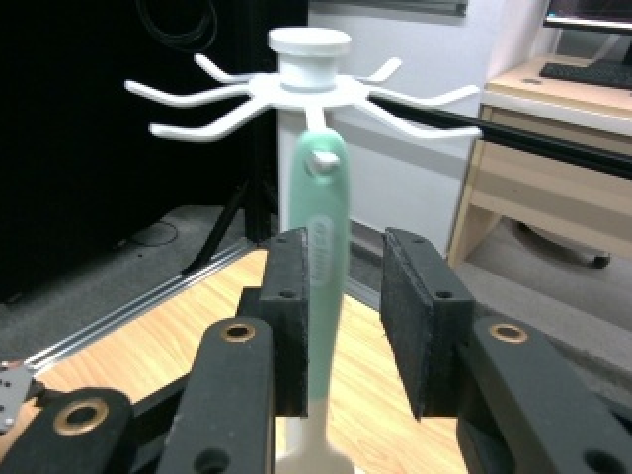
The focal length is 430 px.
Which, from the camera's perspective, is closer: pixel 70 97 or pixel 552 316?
pixel 70 97

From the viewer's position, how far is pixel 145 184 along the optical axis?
1.586 meters

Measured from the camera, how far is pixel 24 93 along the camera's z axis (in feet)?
3.737

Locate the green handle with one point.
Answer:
[326, 228]

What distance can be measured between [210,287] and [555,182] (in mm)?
1118

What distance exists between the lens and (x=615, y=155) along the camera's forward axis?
35.25 inches

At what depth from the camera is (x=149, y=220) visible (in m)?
1.675

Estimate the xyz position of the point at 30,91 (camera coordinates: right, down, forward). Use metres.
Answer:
(-0.777, -0.395, 1.148)

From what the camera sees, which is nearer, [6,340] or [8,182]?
[8,182]

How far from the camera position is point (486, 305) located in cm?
156.1

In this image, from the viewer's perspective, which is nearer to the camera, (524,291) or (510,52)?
(510,52)

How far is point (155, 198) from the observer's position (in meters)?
1.652

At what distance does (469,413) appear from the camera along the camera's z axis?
0.072 m

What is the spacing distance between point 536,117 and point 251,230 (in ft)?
3.765

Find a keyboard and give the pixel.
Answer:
(627, 79)

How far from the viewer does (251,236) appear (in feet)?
6.191

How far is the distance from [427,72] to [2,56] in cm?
119.0

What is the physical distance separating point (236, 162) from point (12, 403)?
1660 mm

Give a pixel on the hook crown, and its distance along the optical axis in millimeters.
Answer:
(307, 87), 132 millimeters

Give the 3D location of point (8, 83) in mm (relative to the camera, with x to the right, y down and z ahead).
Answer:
(-801, -400, 1099)
